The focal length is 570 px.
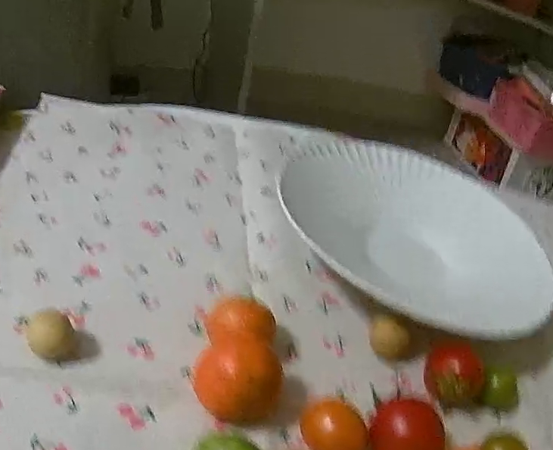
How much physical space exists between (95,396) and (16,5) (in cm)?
35.3

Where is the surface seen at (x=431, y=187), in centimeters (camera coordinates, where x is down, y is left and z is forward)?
(-3.5, -13.1, 46.5)

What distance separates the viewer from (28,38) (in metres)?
0.45

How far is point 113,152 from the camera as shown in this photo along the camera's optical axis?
0.46m

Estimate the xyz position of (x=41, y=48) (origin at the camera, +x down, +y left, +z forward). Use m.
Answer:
(-0.167, 0.199, 0.459)

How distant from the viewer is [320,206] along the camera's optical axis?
408 mm

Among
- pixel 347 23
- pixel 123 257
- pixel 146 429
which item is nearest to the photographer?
pixel 146 429

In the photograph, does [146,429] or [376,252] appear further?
[376,252]

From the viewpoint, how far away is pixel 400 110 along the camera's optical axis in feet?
5.23

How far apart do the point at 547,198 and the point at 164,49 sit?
1035mm

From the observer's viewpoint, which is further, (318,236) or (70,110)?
(70,110)

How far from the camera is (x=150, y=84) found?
52.37 inches

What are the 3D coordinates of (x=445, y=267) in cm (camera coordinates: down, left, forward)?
(2.7, -13.0, 41.7)

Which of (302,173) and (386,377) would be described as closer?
(386,377)

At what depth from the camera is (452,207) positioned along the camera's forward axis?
1.491ft

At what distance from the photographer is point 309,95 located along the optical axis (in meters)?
1.52

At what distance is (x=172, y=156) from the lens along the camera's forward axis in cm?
46.7

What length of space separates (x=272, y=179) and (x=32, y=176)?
0.629 feet

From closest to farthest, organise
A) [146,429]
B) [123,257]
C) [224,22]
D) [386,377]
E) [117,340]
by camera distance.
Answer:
[146,429] < [117,340] < [386,377] < [123,257] < [224,22]

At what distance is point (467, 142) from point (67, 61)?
1265 millimetres

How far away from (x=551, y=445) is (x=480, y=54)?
126.1 cm

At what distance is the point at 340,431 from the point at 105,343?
0.13 m

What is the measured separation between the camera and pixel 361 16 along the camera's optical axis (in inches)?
56.04
